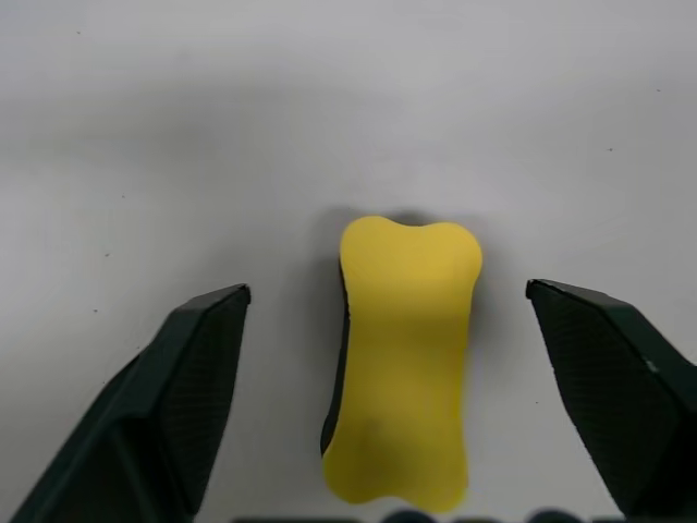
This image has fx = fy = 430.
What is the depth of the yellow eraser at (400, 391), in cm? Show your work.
Physical span ≈ 7.2 cm
Opposite edges: (391, 495), (415, 225)
Apparent span = √((415 - 391)² + (495 - 225)²) = 271 px
Distance = focal length · physical span / apparent span = 430 · 7.2 / 271 = 11.4 cm
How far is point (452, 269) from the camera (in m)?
0.120
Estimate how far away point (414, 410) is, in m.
0.113
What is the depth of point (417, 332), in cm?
11.8
